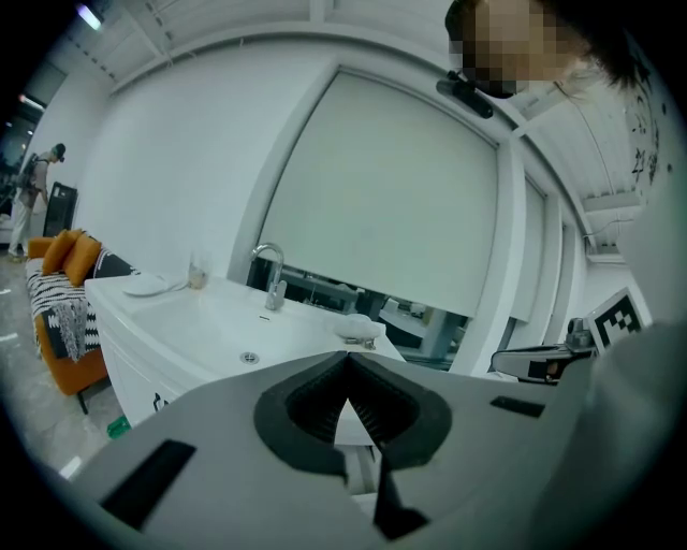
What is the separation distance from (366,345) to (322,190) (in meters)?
0.791

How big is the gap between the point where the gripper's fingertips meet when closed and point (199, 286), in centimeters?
73.7

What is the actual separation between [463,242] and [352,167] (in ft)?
2.818

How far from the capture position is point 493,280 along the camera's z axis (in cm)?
92.0

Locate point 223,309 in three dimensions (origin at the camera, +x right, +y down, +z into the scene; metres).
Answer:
(-0.442, 0.136, 0.500)

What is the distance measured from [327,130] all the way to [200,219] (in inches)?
34.36

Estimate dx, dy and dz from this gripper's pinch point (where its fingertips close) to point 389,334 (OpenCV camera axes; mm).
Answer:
(419, 554, 1386)

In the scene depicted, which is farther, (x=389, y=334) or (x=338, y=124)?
(x=389, y=334)

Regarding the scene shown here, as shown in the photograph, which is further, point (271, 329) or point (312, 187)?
point (312, 187)

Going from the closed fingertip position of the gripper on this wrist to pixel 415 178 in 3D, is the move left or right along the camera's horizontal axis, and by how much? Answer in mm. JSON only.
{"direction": "right", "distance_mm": 428}

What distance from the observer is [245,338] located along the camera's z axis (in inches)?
16.79

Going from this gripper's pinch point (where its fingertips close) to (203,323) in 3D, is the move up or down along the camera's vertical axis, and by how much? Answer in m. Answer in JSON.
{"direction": "down", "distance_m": 0.104}

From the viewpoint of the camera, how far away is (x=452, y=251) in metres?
0.934

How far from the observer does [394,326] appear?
1.498m

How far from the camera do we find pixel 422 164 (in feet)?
2.861

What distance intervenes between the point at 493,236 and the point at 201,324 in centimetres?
173.4

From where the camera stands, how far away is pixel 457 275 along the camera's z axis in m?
0.951

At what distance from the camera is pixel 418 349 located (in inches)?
57.90

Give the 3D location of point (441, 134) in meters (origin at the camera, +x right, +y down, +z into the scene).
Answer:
(0.712, -1.023, 0.872)

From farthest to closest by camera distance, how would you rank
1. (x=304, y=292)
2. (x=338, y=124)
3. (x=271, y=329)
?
(x=304, y=292) > (x=338, y=124) > (x=271, y=329)

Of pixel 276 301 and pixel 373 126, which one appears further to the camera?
pixel 373 126

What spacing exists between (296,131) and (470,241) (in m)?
1.323

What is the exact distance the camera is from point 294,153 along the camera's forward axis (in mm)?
789

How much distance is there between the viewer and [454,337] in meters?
1.348

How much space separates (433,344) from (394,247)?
1.073 meters

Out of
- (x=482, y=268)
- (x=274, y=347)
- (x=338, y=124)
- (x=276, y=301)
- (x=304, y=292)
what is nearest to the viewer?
(x=274, y=347)

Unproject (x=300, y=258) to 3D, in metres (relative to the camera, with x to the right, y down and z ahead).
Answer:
(-0.242, -0.077, 0.839)
